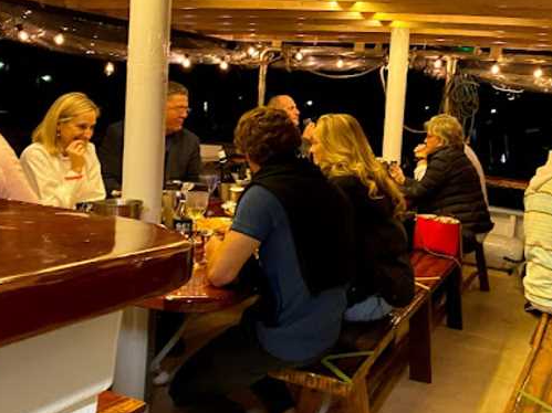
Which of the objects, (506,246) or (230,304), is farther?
(506,246)

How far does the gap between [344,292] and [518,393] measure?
751 mm

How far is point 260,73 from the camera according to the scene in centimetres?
895

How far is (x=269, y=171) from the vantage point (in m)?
2.53

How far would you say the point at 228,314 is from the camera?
4866 millimetres

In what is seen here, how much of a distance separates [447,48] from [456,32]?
146 cm

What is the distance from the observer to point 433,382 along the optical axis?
392 centimetres

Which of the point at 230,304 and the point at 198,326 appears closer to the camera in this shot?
the point at 230,304

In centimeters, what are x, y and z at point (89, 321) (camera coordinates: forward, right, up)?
(66, -17, -11)

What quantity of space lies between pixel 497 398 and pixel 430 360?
44 cm

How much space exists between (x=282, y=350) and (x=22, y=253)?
212cm

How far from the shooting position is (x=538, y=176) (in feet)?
10.9

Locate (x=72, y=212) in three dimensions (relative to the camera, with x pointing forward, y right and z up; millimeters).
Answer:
(820, -234, -6)

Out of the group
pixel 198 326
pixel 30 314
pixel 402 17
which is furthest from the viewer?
pixel 402 17

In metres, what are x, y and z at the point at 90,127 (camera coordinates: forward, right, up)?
(3.43, -0.90, 0.39)

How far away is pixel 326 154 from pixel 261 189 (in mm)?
736

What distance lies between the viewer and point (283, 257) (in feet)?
8.32

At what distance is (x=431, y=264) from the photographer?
4339 millimetres

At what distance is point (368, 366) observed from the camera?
109 inches

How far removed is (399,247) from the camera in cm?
317

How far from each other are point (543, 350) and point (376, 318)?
0.74 metres

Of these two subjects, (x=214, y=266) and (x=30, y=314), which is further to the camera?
(x=214, y=266)

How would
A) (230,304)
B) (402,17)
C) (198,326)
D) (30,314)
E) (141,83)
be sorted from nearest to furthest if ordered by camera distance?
(30,314)
(230,304)
(141,83)
(198,326)
(402,17)
